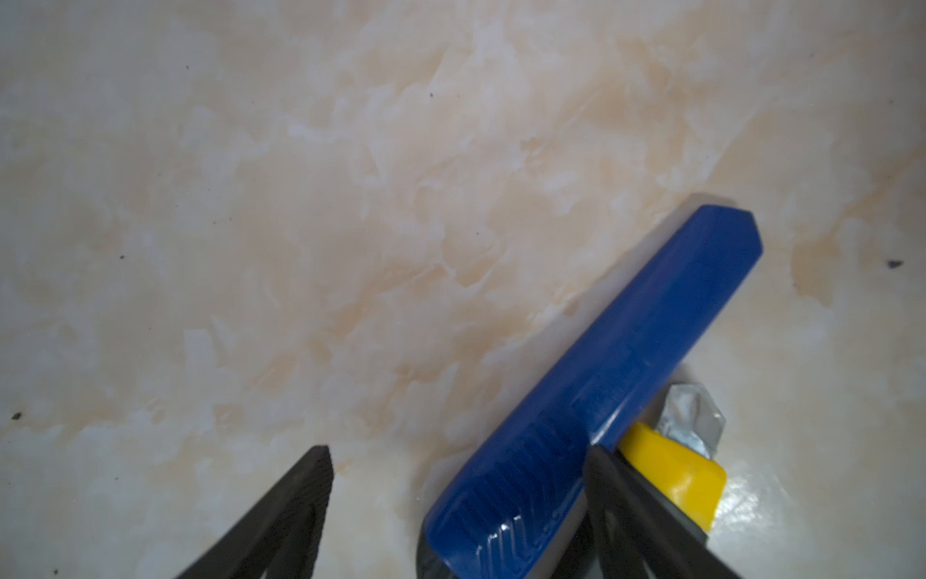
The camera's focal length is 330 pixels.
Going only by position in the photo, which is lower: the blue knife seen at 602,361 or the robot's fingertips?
the robot's fingertips

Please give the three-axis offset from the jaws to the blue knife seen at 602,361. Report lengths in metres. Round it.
0.04 m to the right / 0.02 m up / 0.02 m forward

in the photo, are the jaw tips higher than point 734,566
yes

